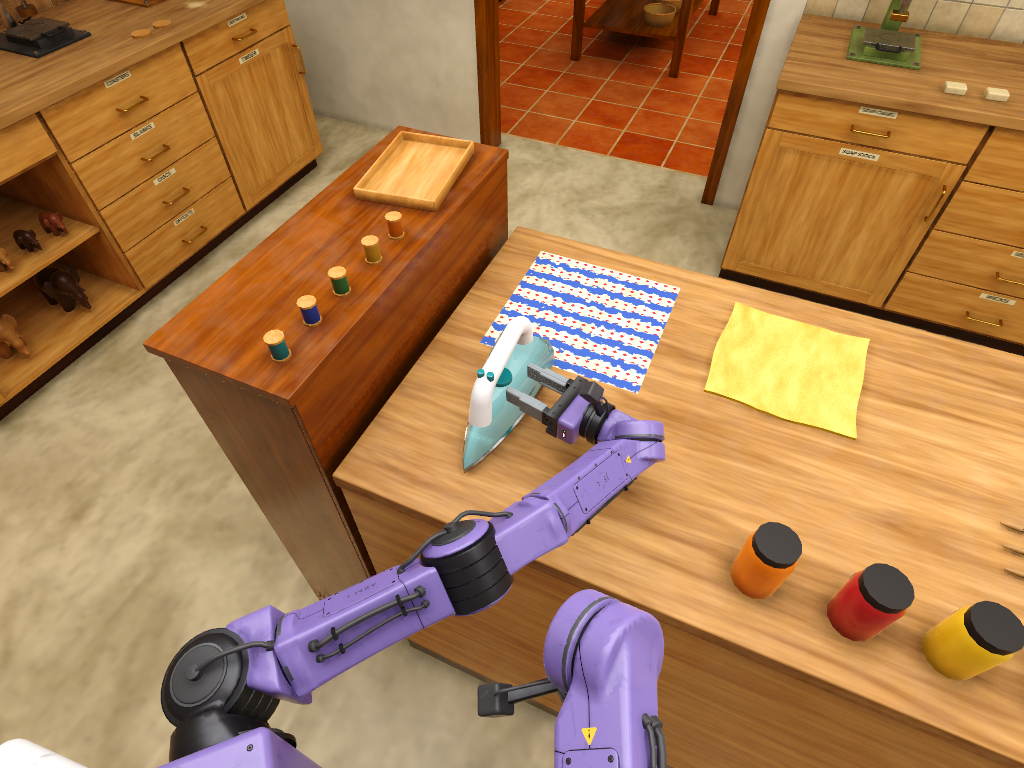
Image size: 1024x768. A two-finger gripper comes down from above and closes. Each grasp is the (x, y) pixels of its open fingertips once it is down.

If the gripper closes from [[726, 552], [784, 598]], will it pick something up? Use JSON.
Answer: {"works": false, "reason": "slips"}

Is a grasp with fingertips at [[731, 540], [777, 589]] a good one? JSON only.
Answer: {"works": false, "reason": "slips"}

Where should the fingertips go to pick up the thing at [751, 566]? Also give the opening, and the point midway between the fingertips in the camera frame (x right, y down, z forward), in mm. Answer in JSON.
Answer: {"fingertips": [[740, 533], [799, 575]], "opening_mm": 87, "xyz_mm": [346, 229, 815]}

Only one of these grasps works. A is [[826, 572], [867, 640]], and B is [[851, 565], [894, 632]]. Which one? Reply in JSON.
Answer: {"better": "B", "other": "slips"}

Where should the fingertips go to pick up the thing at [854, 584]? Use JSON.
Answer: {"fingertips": [[846, 568], [906, 625]]}

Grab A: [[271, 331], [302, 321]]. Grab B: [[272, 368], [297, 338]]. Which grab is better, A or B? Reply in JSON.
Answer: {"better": "B", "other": "misses"}

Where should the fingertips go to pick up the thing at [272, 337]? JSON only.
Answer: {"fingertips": [[263, 357], [295, 345]]}

